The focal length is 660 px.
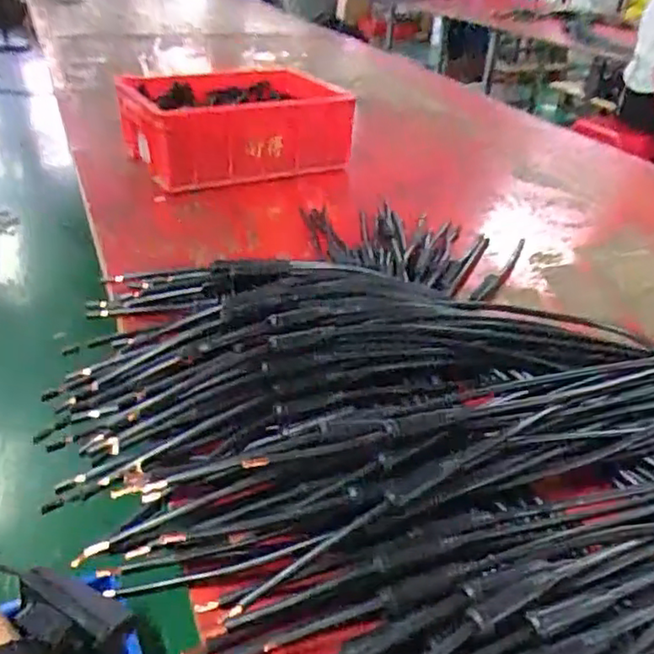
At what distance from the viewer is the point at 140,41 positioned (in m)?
2.254

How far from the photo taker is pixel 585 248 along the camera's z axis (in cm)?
110.5

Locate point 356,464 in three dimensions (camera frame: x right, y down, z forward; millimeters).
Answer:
(25, 116, 550)

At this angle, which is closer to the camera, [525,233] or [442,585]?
[442,585]

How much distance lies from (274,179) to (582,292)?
0.585 m

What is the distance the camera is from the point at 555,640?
0.434 m

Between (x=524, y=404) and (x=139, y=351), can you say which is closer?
(x=524, y=404)

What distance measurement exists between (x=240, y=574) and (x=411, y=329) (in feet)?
1.059

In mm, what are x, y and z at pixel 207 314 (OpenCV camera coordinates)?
(-139, -14, 764)

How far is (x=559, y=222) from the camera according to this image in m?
1.183

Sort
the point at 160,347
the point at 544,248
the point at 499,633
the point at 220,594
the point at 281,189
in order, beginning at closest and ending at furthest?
the point at 499,633 → the point at 220,594 → the point at 160,347 → the point at 544,248 → the point at 281,189

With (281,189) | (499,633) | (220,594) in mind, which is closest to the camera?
(499,633)

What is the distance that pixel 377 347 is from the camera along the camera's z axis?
0.694 metres

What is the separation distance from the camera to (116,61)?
7.424 feet

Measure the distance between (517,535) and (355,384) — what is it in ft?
0.707

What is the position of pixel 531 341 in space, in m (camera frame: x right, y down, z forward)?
(0.233, 0.017, 0.746)

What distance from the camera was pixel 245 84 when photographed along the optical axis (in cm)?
134.6

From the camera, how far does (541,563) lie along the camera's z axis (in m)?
0.491

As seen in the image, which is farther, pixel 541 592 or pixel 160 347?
pixel 160 347

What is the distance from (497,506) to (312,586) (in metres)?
0.174

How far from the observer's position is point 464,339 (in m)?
0.730

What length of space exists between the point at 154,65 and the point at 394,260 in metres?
1.676

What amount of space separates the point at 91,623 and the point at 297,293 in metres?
0.457
